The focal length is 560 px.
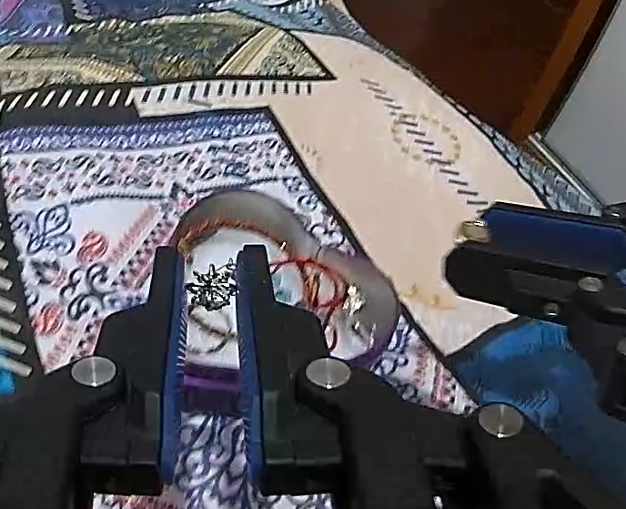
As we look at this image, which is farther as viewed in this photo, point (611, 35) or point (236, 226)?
point (611, 35)

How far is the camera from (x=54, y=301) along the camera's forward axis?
0.731 ft

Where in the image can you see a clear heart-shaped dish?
(358, 311)

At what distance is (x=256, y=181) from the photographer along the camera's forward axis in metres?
0.306

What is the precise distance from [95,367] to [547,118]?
4.551ft

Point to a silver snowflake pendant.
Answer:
(210,287)

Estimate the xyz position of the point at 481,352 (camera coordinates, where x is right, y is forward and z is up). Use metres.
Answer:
(0.084, 0.267, -0.051)

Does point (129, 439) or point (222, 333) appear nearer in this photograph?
point (129, 439)

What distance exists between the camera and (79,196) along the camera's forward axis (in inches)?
9.93

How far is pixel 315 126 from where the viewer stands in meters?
0.357

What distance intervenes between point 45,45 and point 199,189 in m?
0.203

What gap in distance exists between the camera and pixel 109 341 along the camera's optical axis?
9.1 centimetres

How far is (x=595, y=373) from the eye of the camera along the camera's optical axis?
0.126 meters

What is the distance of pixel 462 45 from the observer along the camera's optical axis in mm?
1852

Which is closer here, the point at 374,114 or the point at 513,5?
the point at 374,114

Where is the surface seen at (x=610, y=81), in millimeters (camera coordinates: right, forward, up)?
(691, 1102, 342)

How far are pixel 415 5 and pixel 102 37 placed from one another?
1.796m

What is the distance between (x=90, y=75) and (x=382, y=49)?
0.299 m

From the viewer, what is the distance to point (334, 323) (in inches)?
8.94
